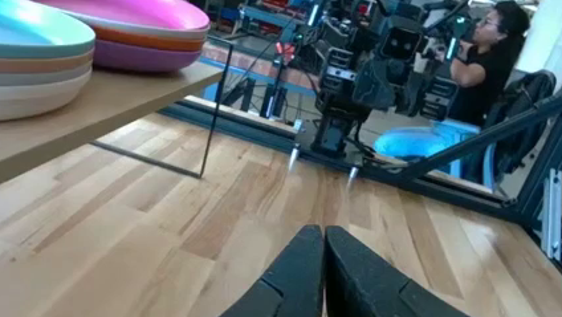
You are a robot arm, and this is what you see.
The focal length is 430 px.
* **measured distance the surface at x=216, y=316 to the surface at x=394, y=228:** 0.325 meters
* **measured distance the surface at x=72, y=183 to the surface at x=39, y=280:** 0.164 meters
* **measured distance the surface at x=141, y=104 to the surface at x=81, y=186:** 0.206 meters
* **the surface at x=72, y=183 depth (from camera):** 0.471 meters
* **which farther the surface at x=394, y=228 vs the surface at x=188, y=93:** the surface at x=394, y=228
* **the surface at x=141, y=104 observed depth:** 0.315 meters
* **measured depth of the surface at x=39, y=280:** 0.326 meters
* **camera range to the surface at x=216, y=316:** 0.340 meters
